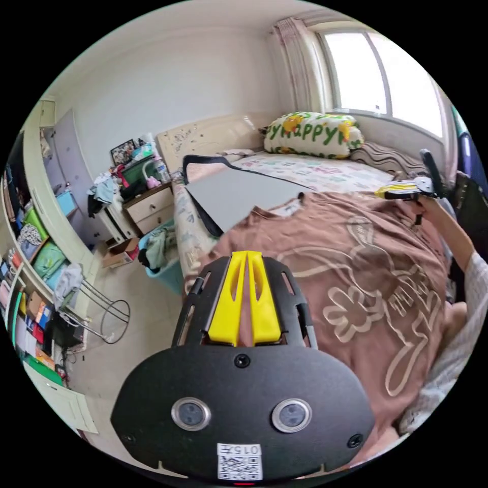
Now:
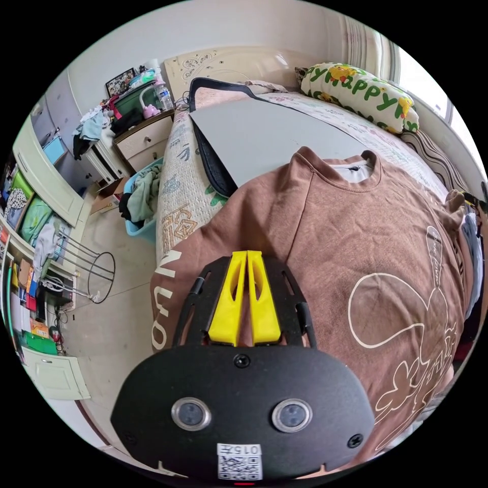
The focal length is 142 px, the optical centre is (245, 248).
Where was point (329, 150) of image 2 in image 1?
[274, 200]
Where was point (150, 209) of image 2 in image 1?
[165, 259]
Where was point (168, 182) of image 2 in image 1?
[184, 235]
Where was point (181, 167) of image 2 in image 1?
[190, 226]
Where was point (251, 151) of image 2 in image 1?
[229, 213]
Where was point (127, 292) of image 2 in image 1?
[143, 331]
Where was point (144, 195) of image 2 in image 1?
[161, 248]
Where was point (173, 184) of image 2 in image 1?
[188, 236]
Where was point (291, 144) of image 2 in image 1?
[251, 203]
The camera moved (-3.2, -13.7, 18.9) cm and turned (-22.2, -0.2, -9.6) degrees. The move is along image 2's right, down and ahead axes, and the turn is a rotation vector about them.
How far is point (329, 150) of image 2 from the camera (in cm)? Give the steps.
Same point in image 1: (274, 200)
Lens distortion: too large to triangulate
Depth ≈ 26.2 cm
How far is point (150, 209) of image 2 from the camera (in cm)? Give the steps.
Same point in image 1: (165, 259)
Lens distortion: too large to triangulate
Depth ≈ 53.6 cm
